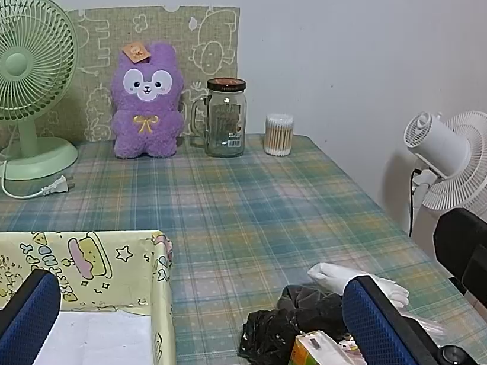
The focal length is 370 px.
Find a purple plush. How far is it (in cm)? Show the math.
Position in the image: (147, 89)
Opposite edges: (113, 100), (178, 100)
Size in the image = 178 - 113 = 65 px
True size ≈ 12.5 cm
Distance from the camera = focal length × true size / size in the image = 370 × 12.5 / 65 = 71.2 cm
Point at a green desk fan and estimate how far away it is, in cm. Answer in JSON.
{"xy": [12, 52], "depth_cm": 48.2}
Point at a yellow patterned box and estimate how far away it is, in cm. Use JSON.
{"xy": [121, 269], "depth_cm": 30.2}
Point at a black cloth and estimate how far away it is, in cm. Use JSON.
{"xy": [269, 333], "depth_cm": 26.6}
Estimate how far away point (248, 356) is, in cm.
28.1
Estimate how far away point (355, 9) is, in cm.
72.6
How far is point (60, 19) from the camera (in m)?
0.515
